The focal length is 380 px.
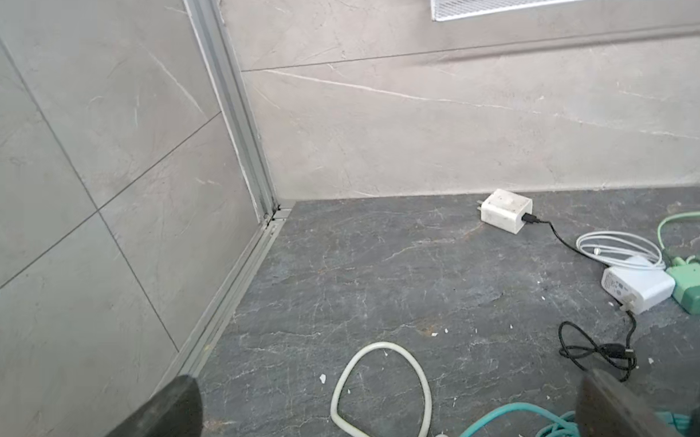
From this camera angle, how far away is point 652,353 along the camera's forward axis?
370 mm

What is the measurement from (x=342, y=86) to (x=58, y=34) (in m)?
0.356

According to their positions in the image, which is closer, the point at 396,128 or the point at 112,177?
the point at 112,177

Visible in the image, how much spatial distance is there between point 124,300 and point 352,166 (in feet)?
1.254

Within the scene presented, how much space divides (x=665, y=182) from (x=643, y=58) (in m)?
0.208

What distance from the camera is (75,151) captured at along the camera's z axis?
426 millimetres

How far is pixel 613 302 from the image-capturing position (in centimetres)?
42.2

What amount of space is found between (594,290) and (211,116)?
0.595 meters

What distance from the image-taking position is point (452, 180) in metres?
0.666

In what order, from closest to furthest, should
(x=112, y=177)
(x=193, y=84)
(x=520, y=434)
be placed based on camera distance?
(x=520, y=434), (x=112, y=177), (x=193, y=84)

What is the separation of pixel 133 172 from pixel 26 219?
0.414ft

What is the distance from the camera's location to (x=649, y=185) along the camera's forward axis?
586 mm

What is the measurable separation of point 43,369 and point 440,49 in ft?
1.902

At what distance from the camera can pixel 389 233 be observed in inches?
23.66

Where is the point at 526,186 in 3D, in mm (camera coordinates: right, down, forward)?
(311, -53, 640)

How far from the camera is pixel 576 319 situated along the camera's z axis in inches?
16.40

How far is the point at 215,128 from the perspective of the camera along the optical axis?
0.643m

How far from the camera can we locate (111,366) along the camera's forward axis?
478 mm

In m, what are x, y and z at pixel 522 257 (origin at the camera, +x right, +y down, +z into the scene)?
(0.236, 0.048, 0.504)

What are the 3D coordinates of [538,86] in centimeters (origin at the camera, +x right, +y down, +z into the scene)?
(29.0, -19.0, 54.8)

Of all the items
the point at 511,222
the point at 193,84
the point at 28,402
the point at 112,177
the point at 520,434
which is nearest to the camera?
the point at 520,434

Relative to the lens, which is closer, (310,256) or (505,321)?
(505,321)

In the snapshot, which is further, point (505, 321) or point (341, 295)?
point (341, 295)
